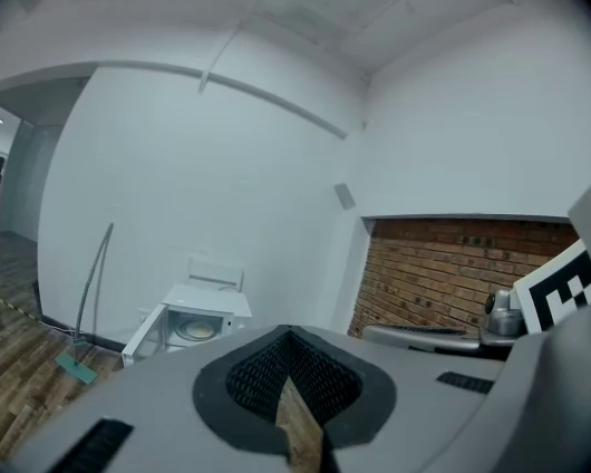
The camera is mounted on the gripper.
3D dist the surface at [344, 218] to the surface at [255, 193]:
0.752 m
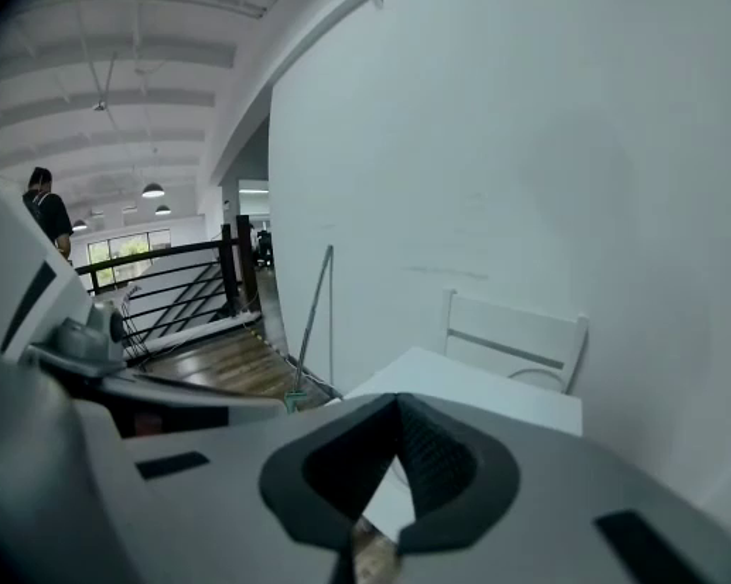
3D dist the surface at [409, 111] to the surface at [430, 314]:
0.626 m
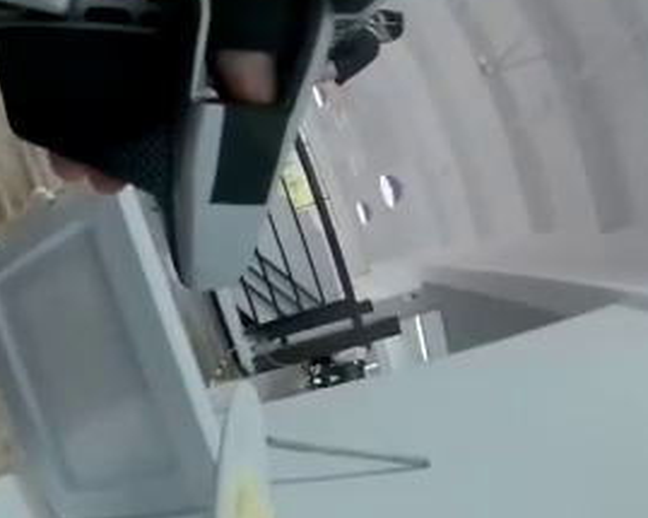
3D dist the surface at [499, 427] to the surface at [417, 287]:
4.193 m
